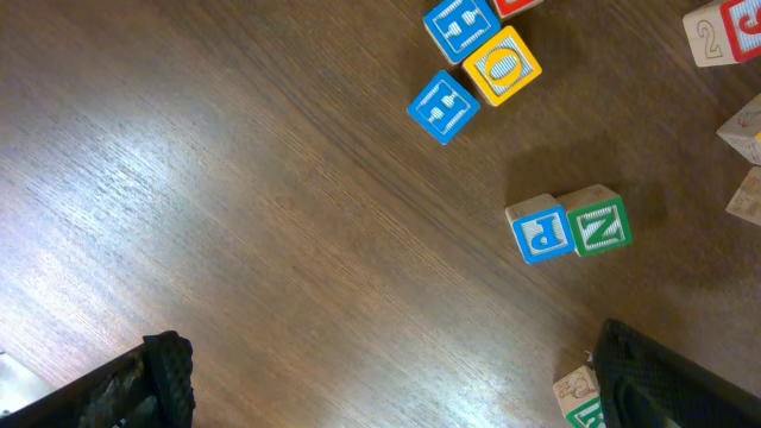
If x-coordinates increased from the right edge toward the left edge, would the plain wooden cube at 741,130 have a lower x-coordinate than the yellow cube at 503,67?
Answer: yes
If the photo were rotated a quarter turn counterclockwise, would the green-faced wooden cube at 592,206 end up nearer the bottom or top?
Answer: top
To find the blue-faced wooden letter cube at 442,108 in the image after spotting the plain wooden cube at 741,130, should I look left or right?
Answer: left
